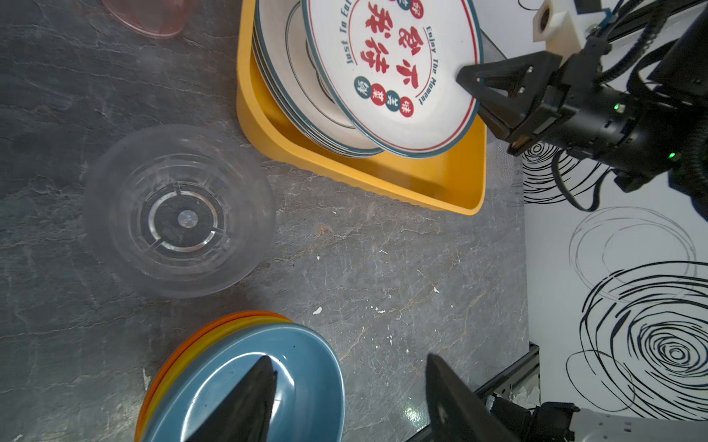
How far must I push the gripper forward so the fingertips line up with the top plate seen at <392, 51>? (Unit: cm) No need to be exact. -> 21
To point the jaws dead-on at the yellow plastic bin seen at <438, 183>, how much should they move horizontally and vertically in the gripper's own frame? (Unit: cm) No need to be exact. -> right by 15, down by 4
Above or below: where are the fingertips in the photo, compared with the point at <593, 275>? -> below
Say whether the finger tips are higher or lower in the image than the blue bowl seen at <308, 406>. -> higher
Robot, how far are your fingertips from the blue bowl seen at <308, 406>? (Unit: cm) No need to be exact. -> 13
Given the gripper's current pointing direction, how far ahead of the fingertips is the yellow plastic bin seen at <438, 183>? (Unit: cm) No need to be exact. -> 33
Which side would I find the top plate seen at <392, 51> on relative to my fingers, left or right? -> right
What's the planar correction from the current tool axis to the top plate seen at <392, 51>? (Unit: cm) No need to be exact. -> right by 4, up by 12
